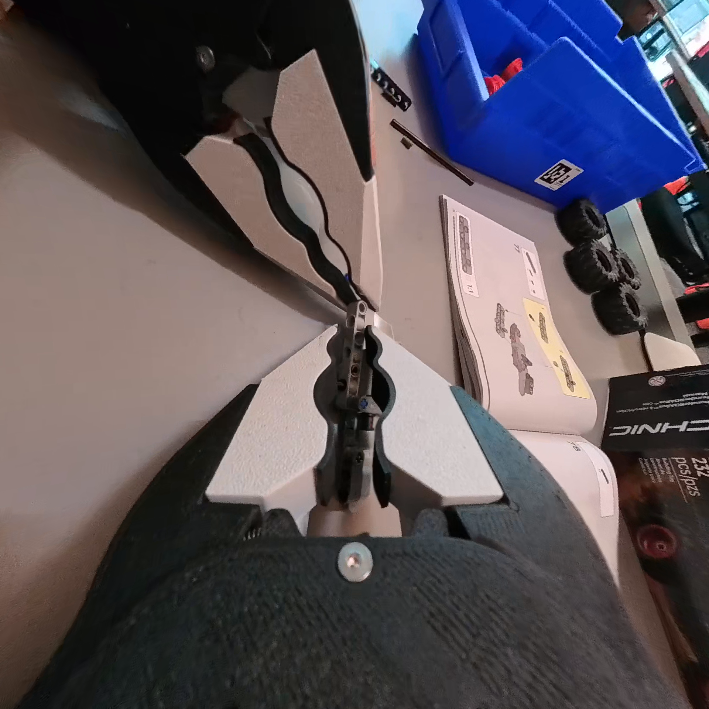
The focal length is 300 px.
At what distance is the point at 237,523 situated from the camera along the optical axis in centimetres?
5.9

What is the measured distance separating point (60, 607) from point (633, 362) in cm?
48.2

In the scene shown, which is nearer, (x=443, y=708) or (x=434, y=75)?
(x=443, y=708)

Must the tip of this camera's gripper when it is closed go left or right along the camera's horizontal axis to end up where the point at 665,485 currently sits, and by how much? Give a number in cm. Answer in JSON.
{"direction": "right", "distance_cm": 22.8}

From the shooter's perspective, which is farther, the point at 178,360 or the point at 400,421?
the point at 178,360

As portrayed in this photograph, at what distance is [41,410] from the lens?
0.344 feet

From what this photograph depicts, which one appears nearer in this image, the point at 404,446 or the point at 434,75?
the point at 404,446

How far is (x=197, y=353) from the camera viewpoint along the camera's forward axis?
0.439ft

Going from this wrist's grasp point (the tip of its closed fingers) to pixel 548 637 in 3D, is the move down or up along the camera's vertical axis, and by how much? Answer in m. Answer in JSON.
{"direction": "down", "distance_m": 0.054}

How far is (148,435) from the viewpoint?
0.383 ft

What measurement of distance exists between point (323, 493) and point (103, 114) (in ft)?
0.670

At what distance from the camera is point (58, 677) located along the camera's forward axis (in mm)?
41

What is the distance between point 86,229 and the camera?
128mm

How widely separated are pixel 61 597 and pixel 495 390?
21.4 cm

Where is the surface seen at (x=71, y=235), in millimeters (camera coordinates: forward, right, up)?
(125, -119, 50)

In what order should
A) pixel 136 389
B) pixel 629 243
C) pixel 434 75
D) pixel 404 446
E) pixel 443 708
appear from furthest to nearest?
1. pixel 629 243
2. pixel 434 75
3. pixel 136 389
4. pixel 404 446
5. pixel 443 708

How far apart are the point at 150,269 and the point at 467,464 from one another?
0.150 m

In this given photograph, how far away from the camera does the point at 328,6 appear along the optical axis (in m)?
0.087

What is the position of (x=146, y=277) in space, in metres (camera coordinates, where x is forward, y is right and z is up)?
(0.133, -0.093, 0.035)

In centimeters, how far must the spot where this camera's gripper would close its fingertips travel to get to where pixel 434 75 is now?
30.3

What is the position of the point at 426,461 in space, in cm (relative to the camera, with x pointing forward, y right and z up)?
(7.1, 1.7, -2.6)

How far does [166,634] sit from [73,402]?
4.12 inches

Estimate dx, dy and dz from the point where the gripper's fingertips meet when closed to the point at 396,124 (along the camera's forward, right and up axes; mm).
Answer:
(102, 36, 182)

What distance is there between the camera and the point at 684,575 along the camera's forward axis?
21.1 centimetres

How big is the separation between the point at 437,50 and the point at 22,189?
349mm

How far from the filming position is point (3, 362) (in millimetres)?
104

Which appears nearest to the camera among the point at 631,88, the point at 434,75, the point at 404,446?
the point at 404,446
